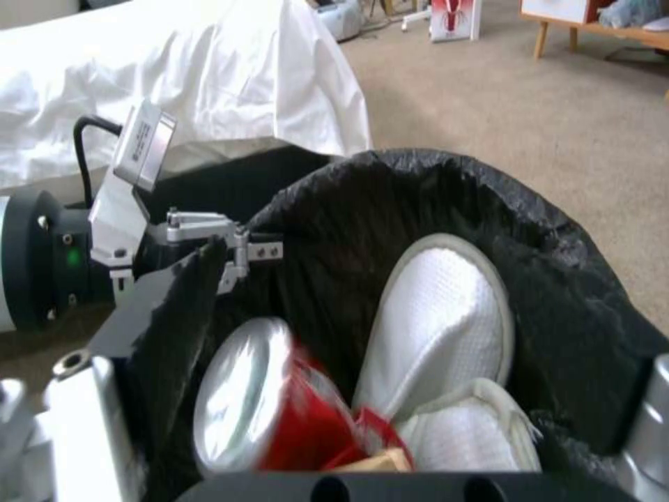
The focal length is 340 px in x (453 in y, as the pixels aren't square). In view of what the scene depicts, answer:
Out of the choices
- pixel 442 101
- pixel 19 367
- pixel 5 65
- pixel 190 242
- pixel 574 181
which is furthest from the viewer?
pixel 442 101

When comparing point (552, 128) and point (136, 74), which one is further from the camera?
point (552, 128)

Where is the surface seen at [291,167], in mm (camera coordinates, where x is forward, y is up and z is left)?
(669, 121, 88)

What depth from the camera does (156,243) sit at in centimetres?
24.3

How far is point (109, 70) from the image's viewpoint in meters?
0.566

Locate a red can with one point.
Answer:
(279, 411)

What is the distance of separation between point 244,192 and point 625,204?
3.229ft

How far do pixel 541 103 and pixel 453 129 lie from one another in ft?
1.304

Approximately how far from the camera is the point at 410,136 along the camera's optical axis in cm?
142.6

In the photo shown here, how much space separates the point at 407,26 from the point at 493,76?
124.7 cm

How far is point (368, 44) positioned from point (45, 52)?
8.291 feet

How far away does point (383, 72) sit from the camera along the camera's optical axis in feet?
6.959

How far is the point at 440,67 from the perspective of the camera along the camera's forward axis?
198.9cm

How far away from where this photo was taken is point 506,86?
161.5cm

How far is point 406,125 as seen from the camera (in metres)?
1.500

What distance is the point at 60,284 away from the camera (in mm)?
232

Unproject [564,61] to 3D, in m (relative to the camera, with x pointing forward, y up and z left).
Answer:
(1.708, 0.714, -1.155)

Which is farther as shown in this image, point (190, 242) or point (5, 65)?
point (5, 65)
